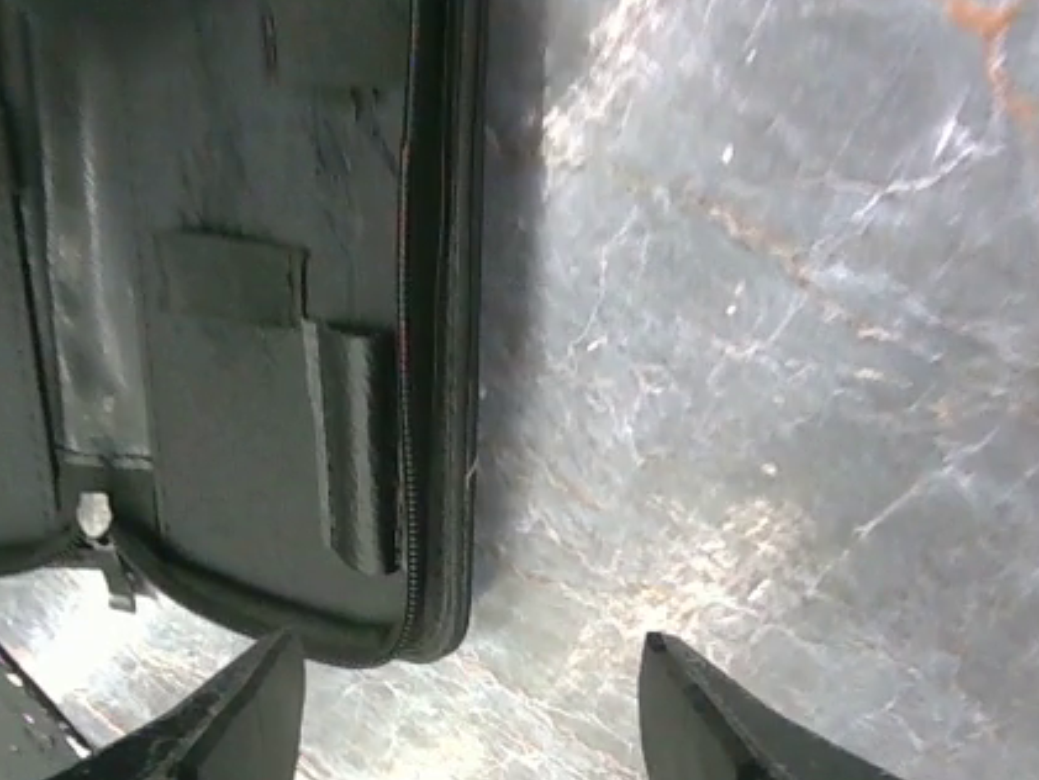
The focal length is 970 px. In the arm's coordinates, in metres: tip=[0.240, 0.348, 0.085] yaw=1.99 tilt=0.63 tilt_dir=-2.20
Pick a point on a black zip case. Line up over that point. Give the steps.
Black zip case: pixel (70, 250)
Where the gripper would land: (592, 510)
Gap right in the image ~ -0.131 m
Gap up in the image ~ 0.056 m
Image right, in the arm's axes = (cos(yaw), sin(yaw)) = (cos(1.99), sin(1.99)) = (-0.407, 0.913)
Image up, in the arm's axes = (-sin(yaw), cos(yaw)) = (-0.913, -0.407)
Move = gap right * image right + gap up * image up = -0.131 * (-0.407, 0.913) + 0.056 * (-0.913, -0.407) = (0.002, -0.142) m
Target = tip + move = (0.240, 0.348) + (0.002, -0.142) = (0.242, 0.206) m
Distance to move = sqrt(0.002**2 + (-0.142)**2) = 0.142 m
Lined up before the move (within 0.02 m)? 0.142 >= 0.02, so no
